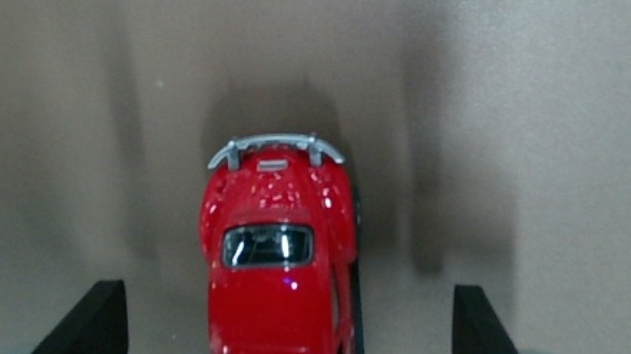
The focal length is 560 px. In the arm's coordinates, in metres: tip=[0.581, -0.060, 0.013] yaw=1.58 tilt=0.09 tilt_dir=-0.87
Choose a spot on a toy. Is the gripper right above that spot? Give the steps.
Toy: at (283, 303)
Spot straight below the gripper: (295, 298)
Error right in the picture: about 0.000 m
Error up in the picture: about 0.013 m
Picture right, in the arm's axes = (cos(yaw), sin(yaw)) = (cos(1.58), sin(1.58)) = (-0.009, 1.000)
Picture up, in the arm's axes = (-sin(yaw), cos(yaw)) = (-1.000, -0.009)
Move = error right * picture right + error up * picture up = 0.000 * (-0.009, 1.000) + 0.013 * (-1.000, -0.009) = (-0.013, 0.000) m
New position = tip + move = (0.581, -0.060) + (-0.013, 0.000) = (0.568, -0.060) m
Distance to move = sqrt((-0.013)^2 + 0.000^2) = 0.013 m
Lined up (within 0.02 m)? 0.013 < 0.02, so yes
